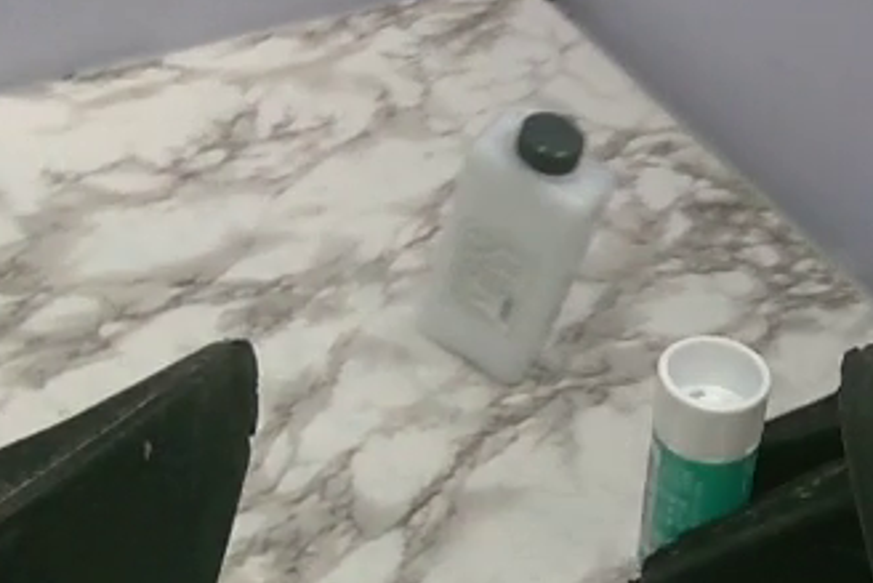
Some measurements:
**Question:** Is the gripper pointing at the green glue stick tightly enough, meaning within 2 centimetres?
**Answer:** no

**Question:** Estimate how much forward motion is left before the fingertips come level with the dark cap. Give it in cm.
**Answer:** Looks like 30.1 centimetres.

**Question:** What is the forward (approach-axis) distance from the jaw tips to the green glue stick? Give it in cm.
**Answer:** 1.4 centimetres more.

